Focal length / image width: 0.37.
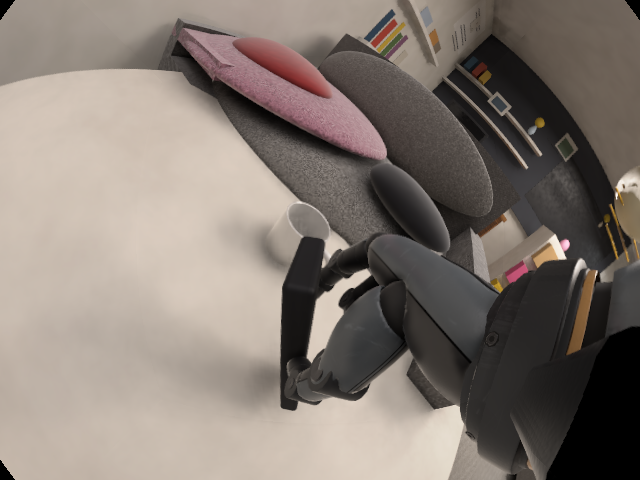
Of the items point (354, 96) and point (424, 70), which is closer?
point (354, 96)

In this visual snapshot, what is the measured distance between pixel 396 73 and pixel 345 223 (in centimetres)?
89.1

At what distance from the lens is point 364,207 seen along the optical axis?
0.54m

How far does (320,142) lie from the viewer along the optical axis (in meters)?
0.59

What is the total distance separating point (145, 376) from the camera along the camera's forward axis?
158 millimetres

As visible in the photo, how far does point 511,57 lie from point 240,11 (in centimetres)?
361.1

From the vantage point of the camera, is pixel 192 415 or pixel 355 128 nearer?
pixel 192 415

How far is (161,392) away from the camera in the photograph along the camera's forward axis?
0.16 m

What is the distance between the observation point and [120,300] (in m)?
0.18

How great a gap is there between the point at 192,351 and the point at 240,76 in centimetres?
56.3

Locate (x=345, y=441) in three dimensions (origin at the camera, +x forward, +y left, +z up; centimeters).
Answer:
(23.1, -3.4, -27.0)

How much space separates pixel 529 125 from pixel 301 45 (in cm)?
315.2

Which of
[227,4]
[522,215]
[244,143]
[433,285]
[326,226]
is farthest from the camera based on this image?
[522,215]

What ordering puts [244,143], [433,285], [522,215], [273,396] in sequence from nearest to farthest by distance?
[433,285] → [273,396] → [244,143] → [522,215]

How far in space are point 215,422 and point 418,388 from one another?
1.200 ft

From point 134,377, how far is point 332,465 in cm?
25.4

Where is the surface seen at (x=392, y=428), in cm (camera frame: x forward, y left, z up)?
(27.9, -11.7, -30.4)

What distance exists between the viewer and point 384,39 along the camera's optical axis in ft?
4.29

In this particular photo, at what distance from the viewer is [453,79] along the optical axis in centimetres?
241.6

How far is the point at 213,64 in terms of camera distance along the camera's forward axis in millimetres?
427

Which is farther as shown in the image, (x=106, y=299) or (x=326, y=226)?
(x=326, y=226)

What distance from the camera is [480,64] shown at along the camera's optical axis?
192.1 cm

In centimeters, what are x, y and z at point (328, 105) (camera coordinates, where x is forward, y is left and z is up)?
(58.5, -2.4, 37.9)
